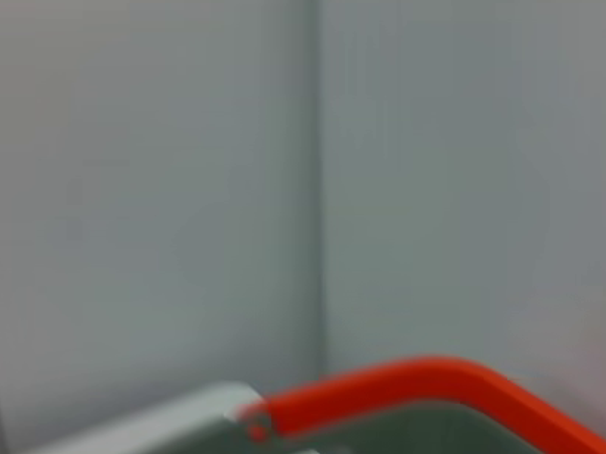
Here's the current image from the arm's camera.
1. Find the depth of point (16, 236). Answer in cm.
68.9 cm from the camera.
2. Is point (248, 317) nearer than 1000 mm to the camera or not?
Yes.
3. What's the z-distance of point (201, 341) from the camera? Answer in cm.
Around 81.4 cm.
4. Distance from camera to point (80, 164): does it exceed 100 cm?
No.
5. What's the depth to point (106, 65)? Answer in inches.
26.3 in, roughly.
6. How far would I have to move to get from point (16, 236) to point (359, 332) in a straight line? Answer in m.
Best guess: 0.289 m.
